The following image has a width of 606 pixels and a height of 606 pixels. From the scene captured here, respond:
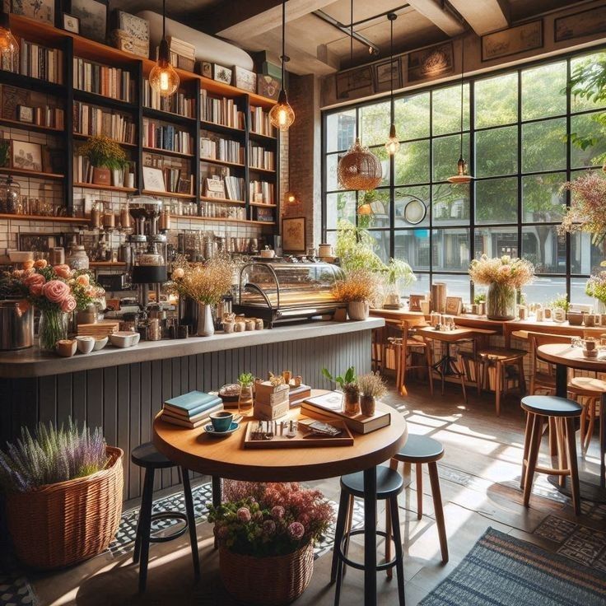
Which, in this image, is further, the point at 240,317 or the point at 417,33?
the point at 417,33

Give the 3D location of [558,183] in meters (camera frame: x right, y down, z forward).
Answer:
(2.98, -1.39, 5.88)

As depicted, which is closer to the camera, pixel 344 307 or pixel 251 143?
pixel 344 307

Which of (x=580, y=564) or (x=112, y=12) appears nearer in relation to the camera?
(x=580, y=564)

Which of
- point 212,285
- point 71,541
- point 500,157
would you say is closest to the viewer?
point 71,541

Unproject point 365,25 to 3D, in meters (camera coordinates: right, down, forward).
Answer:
(0.79, -3.54, 6.44)

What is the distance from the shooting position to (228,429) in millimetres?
2100

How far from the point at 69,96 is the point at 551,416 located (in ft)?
16.9

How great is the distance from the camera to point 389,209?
729cm

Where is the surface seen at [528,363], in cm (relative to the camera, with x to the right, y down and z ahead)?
(269, 72, 602)

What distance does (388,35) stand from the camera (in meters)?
6.75

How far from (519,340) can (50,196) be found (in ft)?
18.1

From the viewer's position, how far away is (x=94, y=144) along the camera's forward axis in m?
5.14

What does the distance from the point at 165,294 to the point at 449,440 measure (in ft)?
9.96

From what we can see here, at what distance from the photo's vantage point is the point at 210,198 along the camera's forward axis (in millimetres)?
6473

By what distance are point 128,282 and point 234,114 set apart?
2977 mm

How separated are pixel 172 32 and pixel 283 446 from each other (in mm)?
5544

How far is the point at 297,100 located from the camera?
779 centimetres

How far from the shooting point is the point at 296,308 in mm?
4078

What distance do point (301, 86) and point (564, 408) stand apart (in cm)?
625

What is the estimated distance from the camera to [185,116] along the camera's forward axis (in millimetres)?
6148

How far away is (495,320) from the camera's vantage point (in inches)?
226

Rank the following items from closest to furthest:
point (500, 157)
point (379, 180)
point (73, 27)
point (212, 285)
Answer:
point (212, 285) < point (379, 180) < point (73, 27) < point (500, 157)
